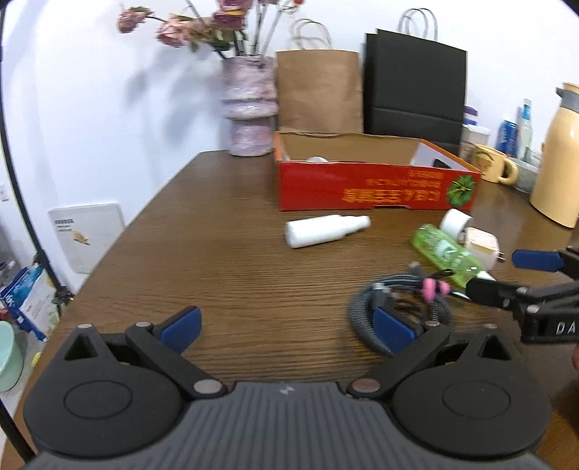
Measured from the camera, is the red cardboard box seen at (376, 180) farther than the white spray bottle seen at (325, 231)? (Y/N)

Y.

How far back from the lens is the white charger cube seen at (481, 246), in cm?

About 24.0 centimeters.

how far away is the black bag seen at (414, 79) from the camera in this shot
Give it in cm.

About 49.9 centimeters.

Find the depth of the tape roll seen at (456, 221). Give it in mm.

About 273 millimeters.

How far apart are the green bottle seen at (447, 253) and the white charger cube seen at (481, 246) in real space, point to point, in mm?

About 50 millimeters.

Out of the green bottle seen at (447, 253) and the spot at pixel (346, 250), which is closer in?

The green bottle seen at (447, 253).

